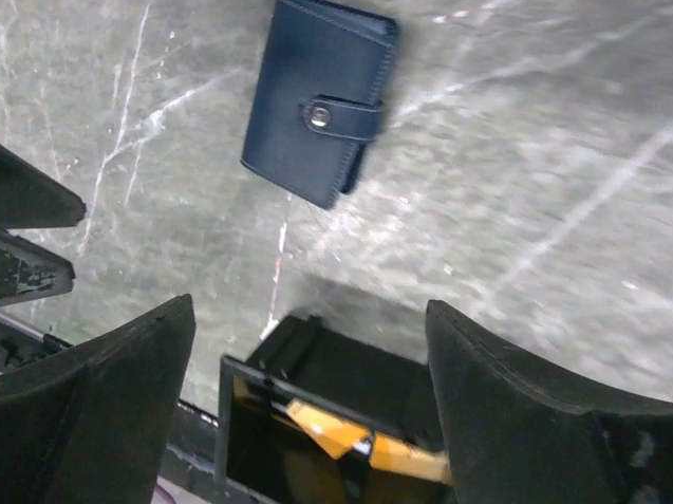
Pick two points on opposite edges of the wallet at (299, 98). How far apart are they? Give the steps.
Real span ≈ 7.8 cm
Endpoints: (255, 89), (380, 116)
Span in the image = √((380 - 255)² + (116 - 89)²) = 128 px
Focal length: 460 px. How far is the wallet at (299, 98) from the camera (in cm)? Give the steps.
Distance = focal length × real span / span in the image = 460 × 7.8 / 128 = 28.0 cm
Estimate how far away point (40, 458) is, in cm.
7.1
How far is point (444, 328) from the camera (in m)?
0.125
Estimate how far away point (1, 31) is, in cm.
35.4
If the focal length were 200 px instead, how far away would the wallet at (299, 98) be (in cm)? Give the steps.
Distance = focal length × real span / span in the image = 200 × 7.8 / 128 = 12.2 cm
